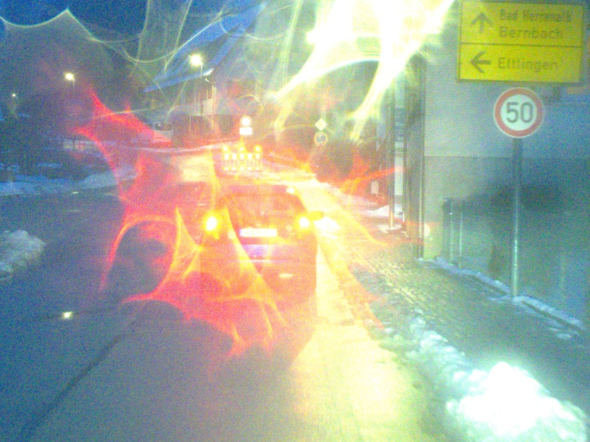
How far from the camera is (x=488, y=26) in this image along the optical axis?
53.4 ft

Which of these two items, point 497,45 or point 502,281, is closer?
point 497,45

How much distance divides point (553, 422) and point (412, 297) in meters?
9.40

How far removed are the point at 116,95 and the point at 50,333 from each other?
2299 inches

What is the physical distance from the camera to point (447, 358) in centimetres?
1127

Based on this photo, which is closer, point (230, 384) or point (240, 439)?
point (240, 439)

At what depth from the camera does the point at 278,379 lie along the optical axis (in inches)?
432

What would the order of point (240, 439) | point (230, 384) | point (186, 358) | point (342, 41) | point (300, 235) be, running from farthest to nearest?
1. point (342, 41)
2. point (300, 235)
3. point (186, 358)
4. point (230, 384)
5. point (240, 439)

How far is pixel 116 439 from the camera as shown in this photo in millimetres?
8157

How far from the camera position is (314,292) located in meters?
18.9

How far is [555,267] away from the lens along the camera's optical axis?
16.2 m

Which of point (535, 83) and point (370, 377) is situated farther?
point (535, 83)

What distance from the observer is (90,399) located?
990 centimetres

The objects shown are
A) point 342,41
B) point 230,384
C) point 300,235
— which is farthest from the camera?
point 342,41

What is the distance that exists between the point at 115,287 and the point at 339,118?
42.3m

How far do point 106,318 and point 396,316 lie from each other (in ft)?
11.0

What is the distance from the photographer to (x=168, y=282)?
741 inches

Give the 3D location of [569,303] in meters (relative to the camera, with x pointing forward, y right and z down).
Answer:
(14.69, 2.90, 0.87)

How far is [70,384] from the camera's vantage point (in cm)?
1043

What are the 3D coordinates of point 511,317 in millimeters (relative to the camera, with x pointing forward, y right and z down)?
(14820, 2308, 1025)

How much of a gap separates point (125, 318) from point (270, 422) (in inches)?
282

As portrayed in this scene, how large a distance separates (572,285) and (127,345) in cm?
473

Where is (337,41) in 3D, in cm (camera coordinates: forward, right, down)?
(7336, 226, -942)
